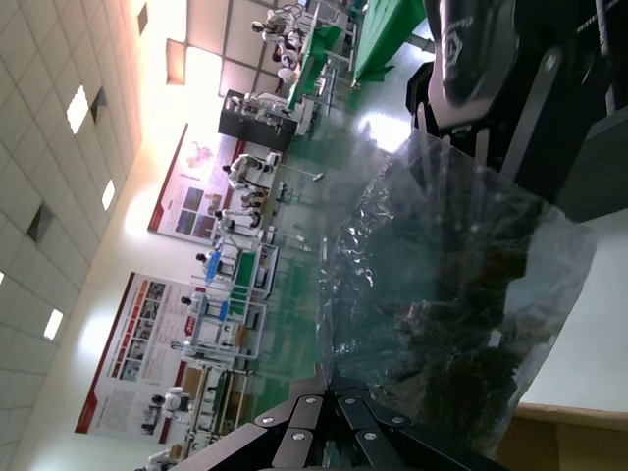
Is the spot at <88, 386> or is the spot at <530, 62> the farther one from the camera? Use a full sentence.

Between the spot at <530, 62> and the spot at <88, 386>, the one that lies farther from the camera is the spot at <88, 386>.

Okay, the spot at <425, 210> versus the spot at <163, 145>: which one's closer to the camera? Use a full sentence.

Checking the spot at <425, 210> against the spot at <163, 145>, the one with less depth is the spot at <425, 210>.

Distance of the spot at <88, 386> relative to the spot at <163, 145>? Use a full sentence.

Going straight from the spot at <163, 145> to the spot at <88, 386> covers 4.89 meters.

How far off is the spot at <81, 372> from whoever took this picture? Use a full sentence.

The camera is separated from the spot at <81, 372> by 6.67 meters.

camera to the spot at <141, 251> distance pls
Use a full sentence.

The distance from the camera to the spot at <141, 251> is 7.61 meters.

